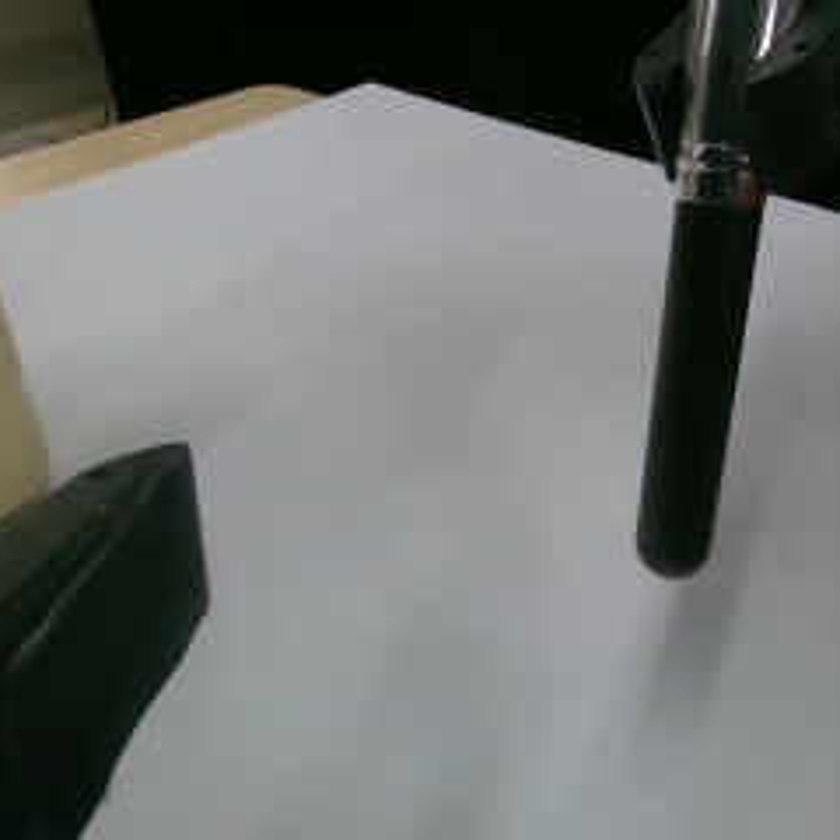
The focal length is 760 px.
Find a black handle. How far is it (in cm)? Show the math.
Position in the image: (715, 229)
Opposite edges: (667, 576), (720, 205)
Size in pixels = √((720 − 667)² + (576 − 205)²) = 375 px
Physical size ≈ 7.5 cm
Distance from the camera = focal length × physical size ÷ size in pixels = 760 × 7.5 ÷ 375 = 15.2 cm
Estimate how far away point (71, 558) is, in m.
0.067
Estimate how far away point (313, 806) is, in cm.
17.3
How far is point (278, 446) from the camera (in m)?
0.265
